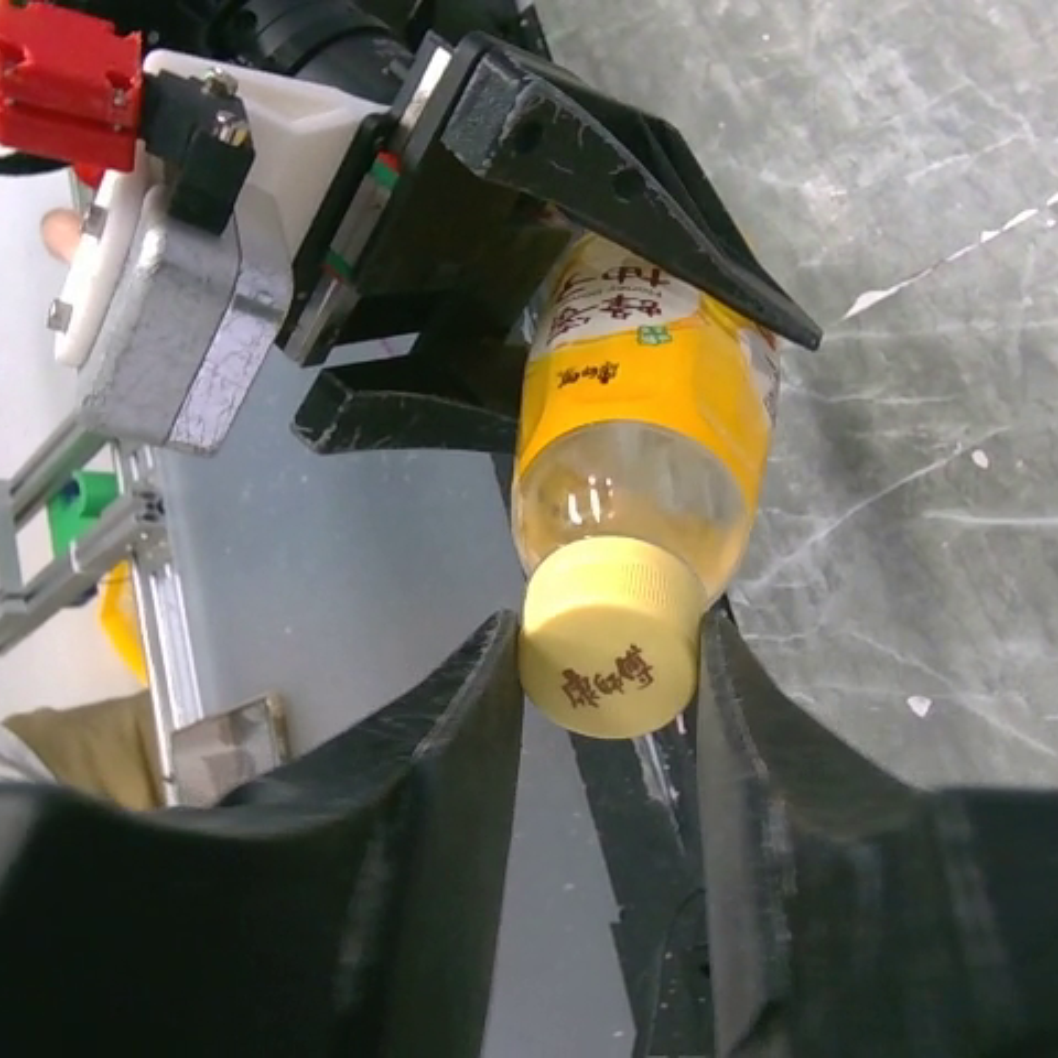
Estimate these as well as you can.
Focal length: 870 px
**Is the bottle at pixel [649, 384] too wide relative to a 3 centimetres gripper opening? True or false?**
True

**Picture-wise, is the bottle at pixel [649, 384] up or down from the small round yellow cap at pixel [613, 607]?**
up

